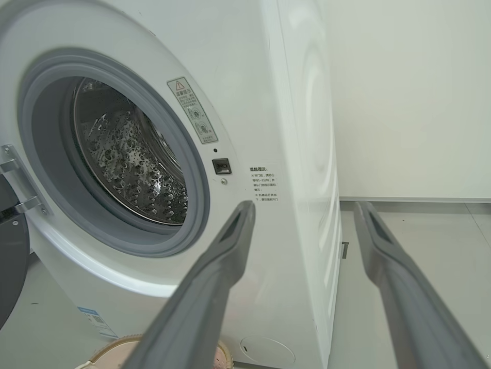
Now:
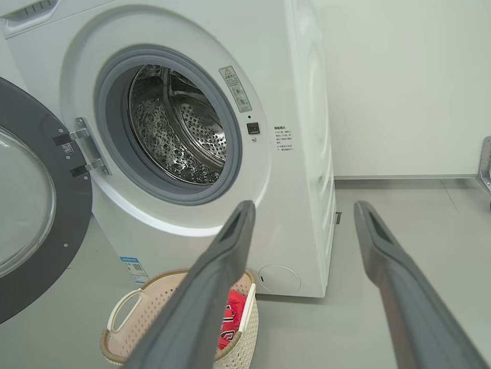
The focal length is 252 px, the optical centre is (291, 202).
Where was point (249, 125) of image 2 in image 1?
[216, 162]
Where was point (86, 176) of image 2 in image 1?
[16, 220]
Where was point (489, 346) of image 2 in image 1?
out of view
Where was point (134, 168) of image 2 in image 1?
[79, 208]
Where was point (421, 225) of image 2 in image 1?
[445, 263]
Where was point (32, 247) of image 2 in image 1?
out of view
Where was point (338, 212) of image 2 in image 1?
[344, 242]
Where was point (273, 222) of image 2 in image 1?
[256, 287]
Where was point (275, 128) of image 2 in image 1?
[251, 170]
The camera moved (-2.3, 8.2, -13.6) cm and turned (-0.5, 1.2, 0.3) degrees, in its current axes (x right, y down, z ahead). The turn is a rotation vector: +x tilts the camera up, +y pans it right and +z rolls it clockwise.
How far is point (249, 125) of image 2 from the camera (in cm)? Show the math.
In image 1: (216, 162)
Lens distortion: small
Without the rotation = (216, 162) rotated by (0.5, -1.2, -0.3) degrees = (210, 160)
Shift in x = 210 - 249 = -39 px
Pixels from centre = 210 - 291 = -81 px
Depth = (focal length * move right - pixels from centre * move ahead) / shift = (252 * (-2.3) - (-81) * (-13.6)) / (-39) = (-579.6 - 1101.6) / (-39) = -1681.2 / (-39) = 43.1 cm
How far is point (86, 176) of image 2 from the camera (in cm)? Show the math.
In image 1: (16, 220)
Lens distortion: too large to triangulate
Depth by eye ≈ 50.6 cm
